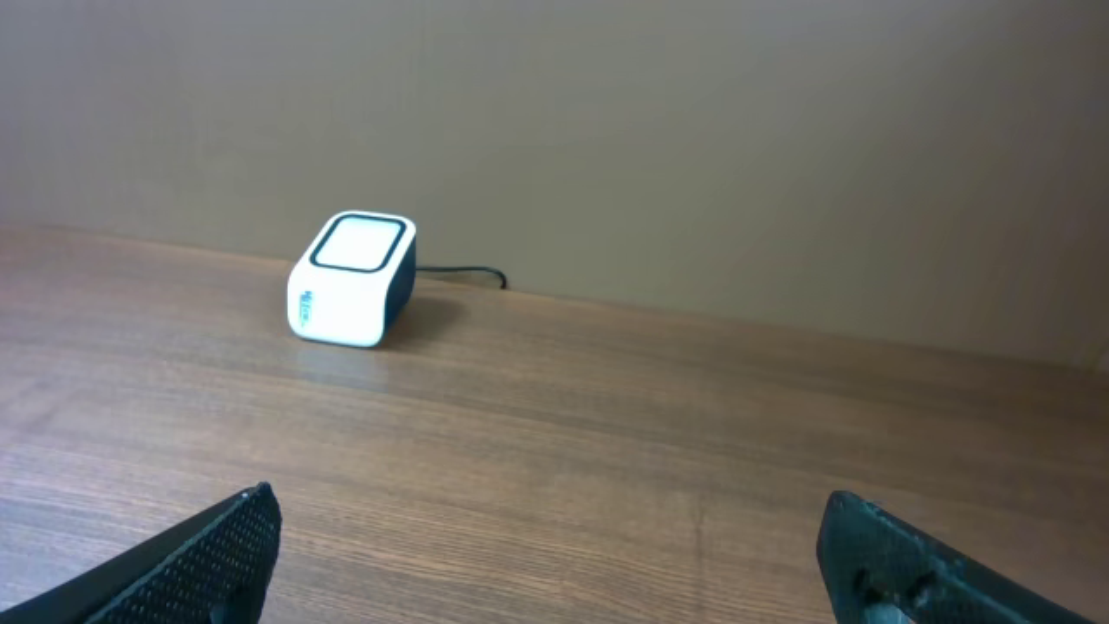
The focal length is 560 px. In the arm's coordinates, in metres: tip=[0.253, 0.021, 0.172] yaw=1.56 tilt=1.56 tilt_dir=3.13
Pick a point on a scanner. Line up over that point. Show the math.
Scanner: pixel (356, 276)
Going straight down, the gripper lands: below the image
Gap right in the image: about -0.157 m
Gap up in the image: about 0.379 m
Image right, in the arm's axes = (cos(yaw), sin(yaw)) = (cos(1.56), sin(1.56)) = (0.011, 1.000)
Image up, in the arm's axes = (-sin(yaw), cos(yaw)) = (-1.000, 0.011)
Move = gap right * image right + gap up * image up = -0.157 * (0.011, 1.000) + 0.379 * (-1.000, 0.011) = (-0.381, -0.153) m
Target = tip + move = (0.253, 0.021) + (-0.381, -0.153) = (-0.128, -0.132) m
Distance to move = sqrt((-0.381)^2 + (-0.153)^2) = 0.411 m
Lined up already (within 0.02 m)? 0.411 >= 0.02, so no
